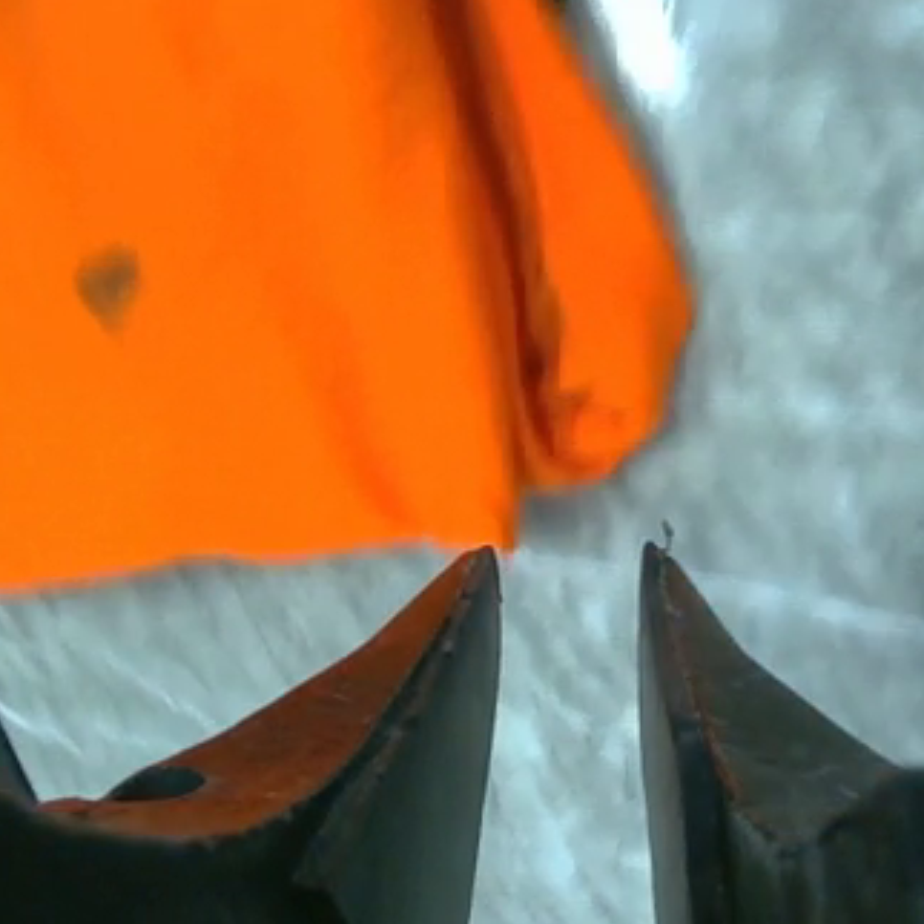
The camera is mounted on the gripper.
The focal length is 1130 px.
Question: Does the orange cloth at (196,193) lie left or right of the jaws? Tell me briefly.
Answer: Looks like left.

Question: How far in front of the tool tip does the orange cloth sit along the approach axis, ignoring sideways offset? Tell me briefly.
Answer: 3.8 in forward.

